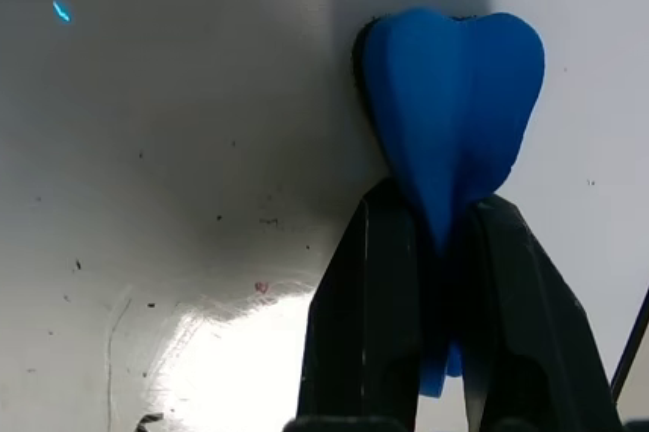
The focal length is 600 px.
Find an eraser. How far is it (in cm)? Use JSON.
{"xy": [449, 109], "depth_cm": 10.9}
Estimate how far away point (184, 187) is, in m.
0.116
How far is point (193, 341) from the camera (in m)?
0.127
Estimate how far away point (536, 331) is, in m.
0.080
